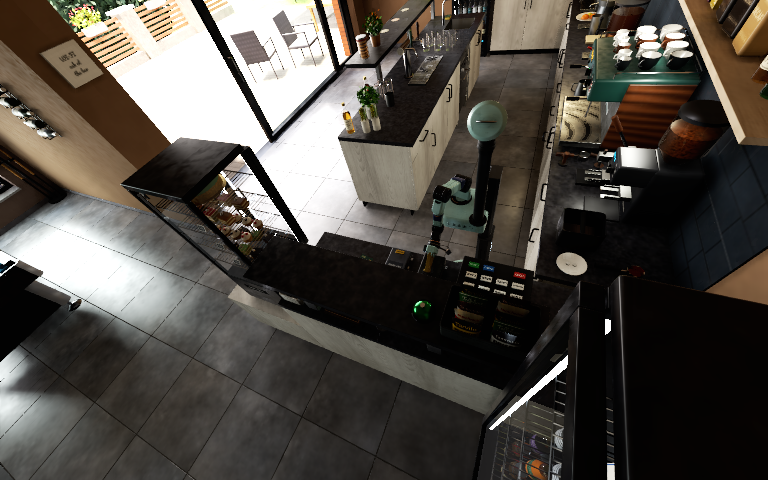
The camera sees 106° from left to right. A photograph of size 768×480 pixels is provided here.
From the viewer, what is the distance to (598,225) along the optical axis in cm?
152.8

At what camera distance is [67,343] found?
2864 mm

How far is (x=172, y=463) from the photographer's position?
205.0 centimetres

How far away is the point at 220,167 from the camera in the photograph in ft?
4.108

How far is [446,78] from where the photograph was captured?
2.928 meters

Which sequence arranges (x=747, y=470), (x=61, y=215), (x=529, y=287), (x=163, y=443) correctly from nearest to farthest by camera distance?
1. (x=747, y=470)
2. (x=529, y=287)
3. (x=163, y=443)
4. (x=61, y=215)

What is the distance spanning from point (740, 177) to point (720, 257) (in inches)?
12.19

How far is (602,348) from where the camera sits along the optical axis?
1.229 feet

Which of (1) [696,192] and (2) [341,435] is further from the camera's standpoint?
(2) [341,435]

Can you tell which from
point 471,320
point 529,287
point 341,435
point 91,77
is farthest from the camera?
point 91,77

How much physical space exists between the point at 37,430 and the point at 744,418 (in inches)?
160.53

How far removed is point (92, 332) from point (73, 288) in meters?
0.876

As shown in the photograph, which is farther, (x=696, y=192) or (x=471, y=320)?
(x=696, y=192)

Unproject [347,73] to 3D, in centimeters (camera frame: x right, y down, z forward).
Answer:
(-72.0, -328.2, 567.9)

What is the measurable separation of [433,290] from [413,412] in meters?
1.286

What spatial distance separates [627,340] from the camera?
34.2cm

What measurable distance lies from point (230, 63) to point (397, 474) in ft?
15.128

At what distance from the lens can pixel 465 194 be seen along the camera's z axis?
5.113ft

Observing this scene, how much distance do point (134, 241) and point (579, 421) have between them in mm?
4754

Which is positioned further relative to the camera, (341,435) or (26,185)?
(26,185)

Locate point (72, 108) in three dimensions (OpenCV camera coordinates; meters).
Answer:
(-2.569, -1.085, 2.376)

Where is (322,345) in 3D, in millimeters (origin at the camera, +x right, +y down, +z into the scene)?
(-470, 806, 2202)

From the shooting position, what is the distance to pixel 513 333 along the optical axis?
89.2 centimetres
